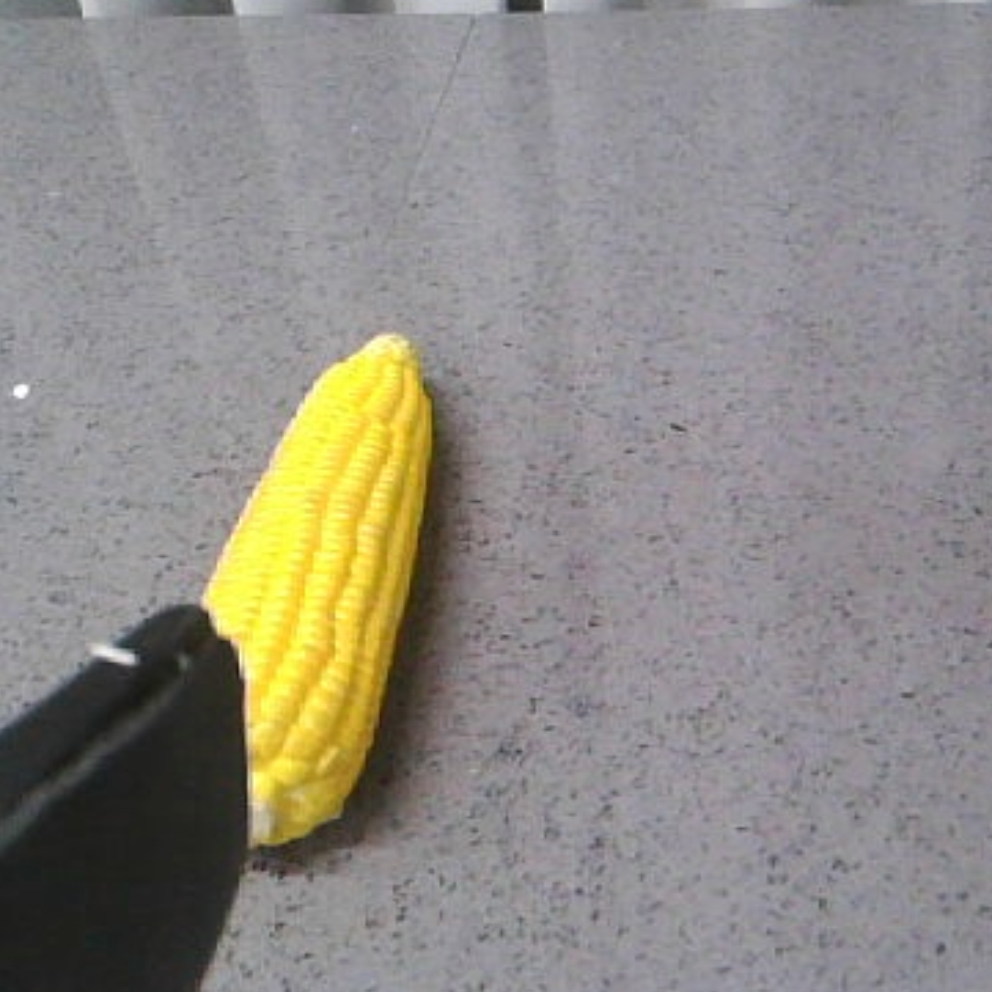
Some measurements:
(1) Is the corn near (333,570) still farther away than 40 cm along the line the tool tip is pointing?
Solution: no
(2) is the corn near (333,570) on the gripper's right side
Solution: no
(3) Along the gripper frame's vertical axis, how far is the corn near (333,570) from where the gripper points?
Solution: down: 10.5 cm
